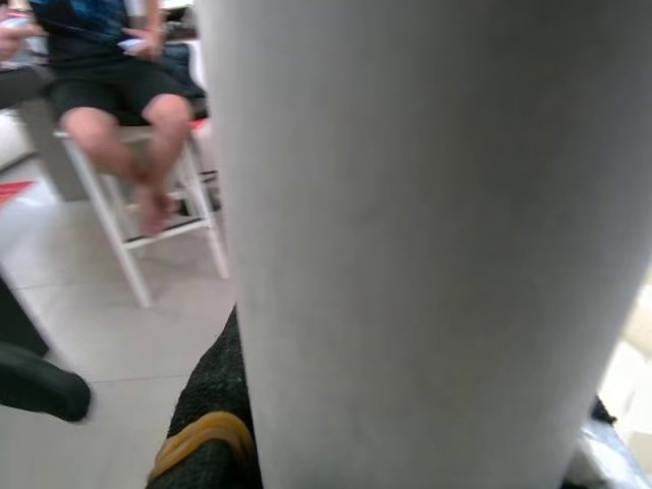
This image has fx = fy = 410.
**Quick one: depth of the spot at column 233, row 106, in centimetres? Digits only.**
5.1

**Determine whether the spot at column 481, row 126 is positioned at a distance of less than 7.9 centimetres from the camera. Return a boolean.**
true

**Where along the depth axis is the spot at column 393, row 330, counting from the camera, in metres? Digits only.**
0.051

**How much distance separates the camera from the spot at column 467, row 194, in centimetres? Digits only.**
4.4

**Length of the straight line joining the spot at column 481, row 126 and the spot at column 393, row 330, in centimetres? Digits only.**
2.6

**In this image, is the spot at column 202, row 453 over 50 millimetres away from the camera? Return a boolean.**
true

